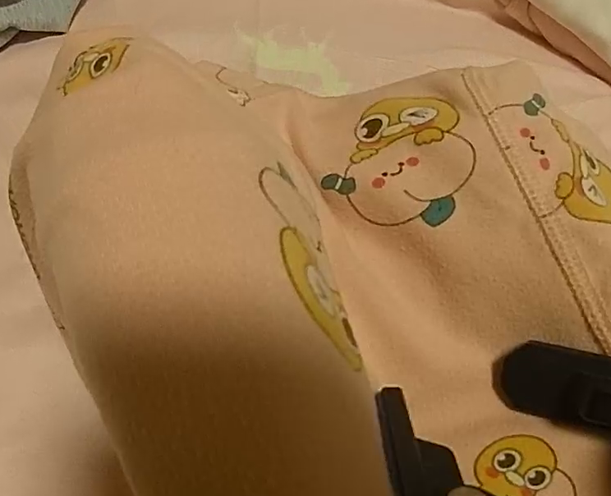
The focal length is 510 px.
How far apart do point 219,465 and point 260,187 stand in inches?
1.69

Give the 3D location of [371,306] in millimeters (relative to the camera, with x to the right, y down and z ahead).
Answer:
(17, 15, 126)

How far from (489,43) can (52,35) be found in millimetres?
391

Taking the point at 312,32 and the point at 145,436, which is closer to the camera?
the point at 145,436

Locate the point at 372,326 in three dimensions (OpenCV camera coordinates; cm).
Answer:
(1.7, 1.9, 12.3)

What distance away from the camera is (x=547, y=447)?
109 mm

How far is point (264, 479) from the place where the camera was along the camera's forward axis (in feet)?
0.195

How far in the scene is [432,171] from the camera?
137 mm

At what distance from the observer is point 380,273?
132 millimetres

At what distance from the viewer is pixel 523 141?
0.133 m

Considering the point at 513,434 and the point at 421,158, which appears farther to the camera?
the point at 421,158

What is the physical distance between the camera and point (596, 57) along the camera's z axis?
43.2cm

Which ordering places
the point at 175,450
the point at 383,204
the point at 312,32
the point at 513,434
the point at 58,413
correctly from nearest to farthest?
the point at 175,450
the point at 513,434
the point at 383,204
the point at 58,413
the point at 312,32

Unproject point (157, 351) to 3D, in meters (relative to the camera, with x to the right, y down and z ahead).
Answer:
(-0.020, 0.014, 0.066)

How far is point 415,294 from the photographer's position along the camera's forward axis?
0.130 meters

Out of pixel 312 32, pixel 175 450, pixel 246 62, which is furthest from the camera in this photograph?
pixel 312 32

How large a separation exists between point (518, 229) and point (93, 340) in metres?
0.105

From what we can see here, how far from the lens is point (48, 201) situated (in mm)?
82

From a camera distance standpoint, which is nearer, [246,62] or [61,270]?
[61,270]

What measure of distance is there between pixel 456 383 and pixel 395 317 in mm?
23

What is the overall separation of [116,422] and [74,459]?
0.494 ft

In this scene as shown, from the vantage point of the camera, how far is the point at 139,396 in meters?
0.064

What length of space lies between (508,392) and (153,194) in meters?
0.096
